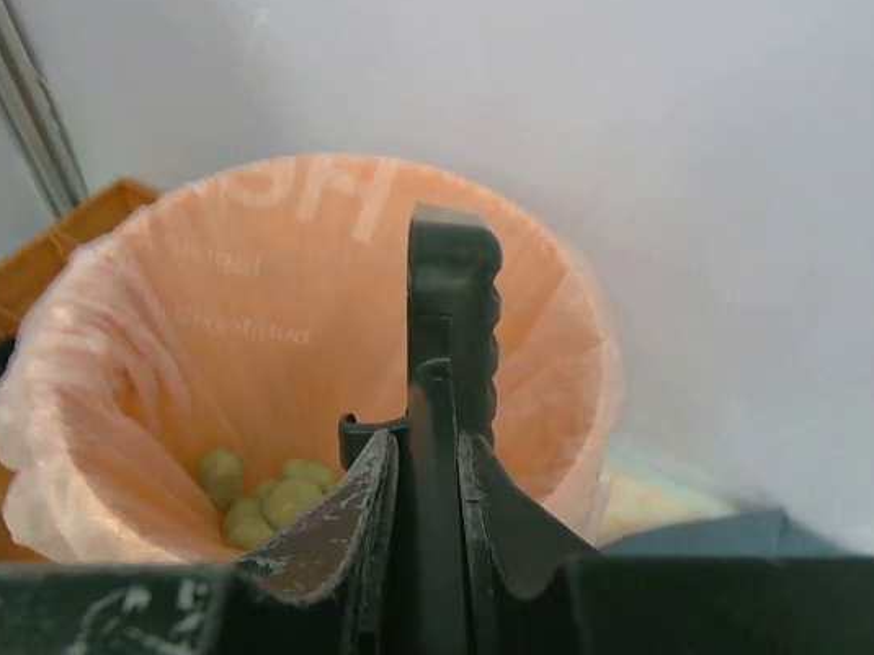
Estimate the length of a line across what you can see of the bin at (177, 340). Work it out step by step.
Actual span ≈ 25.1 cm
Edge pixels: (8, 371), (611, 339)
Span in pixels = sqrt((611 - 8)^2 + (371 - 339)^2) = 604 px
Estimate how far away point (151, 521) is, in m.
0.243
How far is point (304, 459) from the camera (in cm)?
42.8
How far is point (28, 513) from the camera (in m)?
0.275
